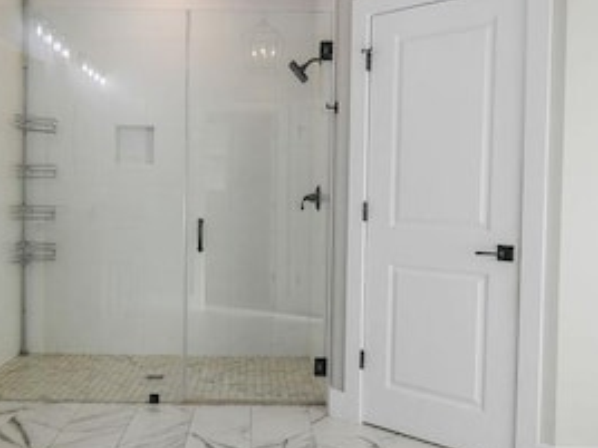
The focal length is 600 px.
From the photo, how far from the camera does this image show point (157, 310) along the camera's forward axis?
3.85 metres

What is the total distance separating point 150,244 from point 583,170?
2479mm

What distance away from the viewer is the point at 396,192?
2888 millimetres

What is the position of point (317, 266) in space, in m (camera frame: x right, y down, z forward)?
(0.10, 0.25, 3.53)

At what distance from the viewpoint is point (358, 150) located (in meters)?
2.99

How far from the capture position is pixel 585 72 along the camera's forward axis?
2.44m

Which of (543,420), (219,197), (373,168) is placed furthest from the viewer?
(219,197)

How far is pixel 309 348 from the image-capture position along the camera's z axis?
3.79 meters

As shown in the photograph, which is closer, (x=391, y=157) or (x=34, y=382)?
(x=391, y=157)

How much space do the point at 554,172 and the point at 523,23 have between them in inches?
24.7

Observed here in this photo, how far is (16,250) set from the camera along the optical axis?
3.72m

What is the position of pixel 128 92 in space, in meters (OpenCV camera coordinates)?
(-1.11, -0.84, 3.83)

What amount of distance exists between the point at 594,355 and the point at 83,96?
3.16 m

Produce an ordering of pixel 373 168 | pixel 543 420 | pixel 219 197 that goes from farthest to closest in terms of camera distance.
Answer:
pixel 219 197
pixel 373 168
pixel 543 420

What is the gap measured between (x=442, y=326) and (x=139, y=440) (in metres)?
1.47

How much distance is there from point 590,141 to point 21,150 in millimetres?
3208

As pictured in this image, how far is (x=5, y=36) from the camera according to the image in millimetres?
3571

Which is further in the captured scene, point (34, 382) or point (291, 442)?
point (34, 382)

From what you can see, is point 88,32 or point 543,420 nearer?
point 543,420

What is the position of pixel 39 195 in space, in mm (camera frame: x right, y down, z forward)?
(-1658, -183, 3758)

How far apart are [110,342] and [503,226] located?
255 cm

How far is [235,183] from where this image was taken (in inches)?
150

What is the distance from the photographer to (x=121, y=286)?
381 centimetres
